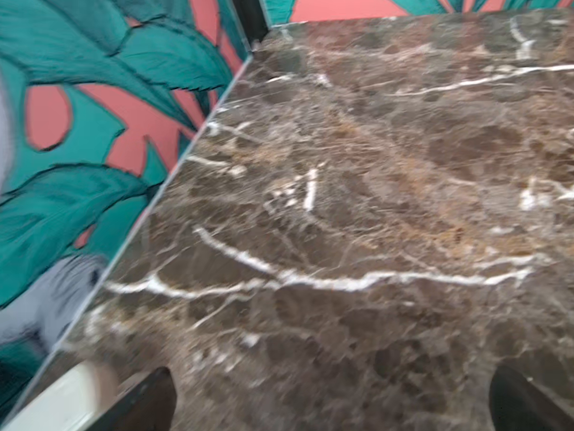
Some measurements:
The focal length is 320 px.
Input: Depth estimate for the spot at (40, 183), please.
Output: 11 in
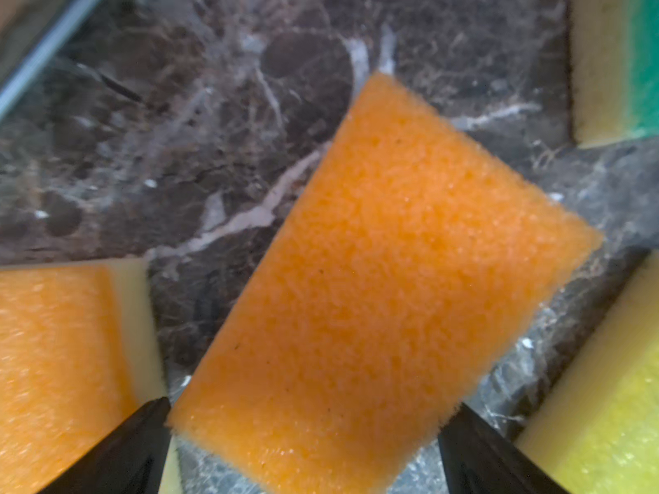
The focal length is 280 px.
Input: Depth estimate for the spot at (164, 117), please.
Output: 4 in
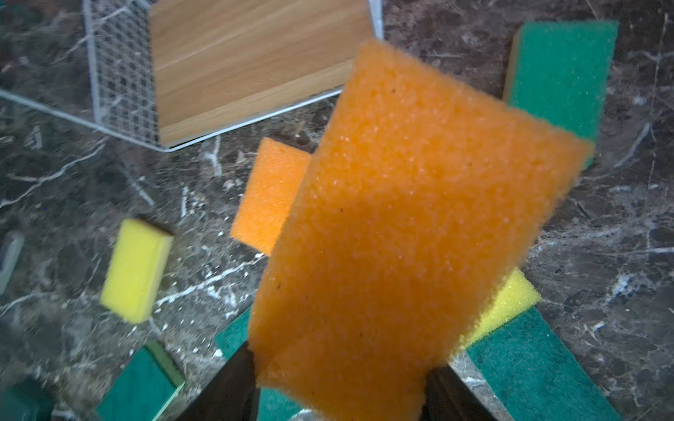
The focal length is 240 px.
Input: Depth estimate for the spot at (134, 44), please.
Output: 14 in
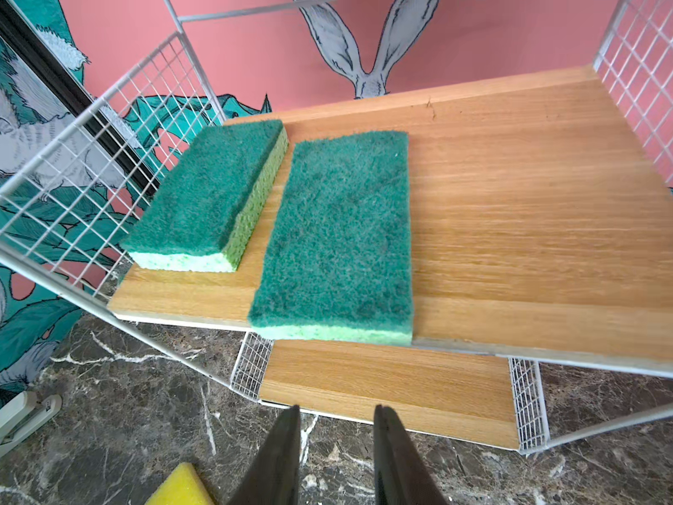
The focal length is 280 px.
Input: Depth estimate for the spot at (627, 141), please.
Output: 6 in
